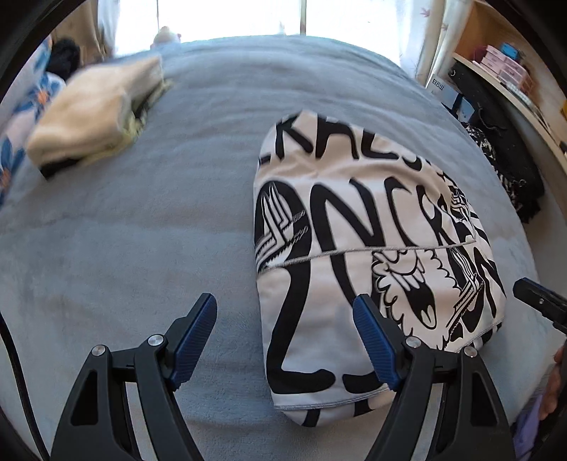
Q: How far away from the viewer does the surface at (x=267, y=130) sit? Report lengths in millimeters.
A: Approx. 328 millimeters.
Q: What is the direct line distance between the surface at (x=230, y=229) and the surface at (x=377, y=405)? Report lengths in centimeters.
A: Approx. 22.2 centimeters.
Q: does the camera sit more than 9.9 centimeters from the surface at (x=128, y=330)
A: Yes.
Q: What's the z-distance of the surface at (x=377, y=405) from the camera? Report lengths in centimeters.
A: Approx. 12.2 centimeters.
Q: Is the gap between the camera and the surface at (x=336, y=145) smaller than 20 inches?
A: Yes.
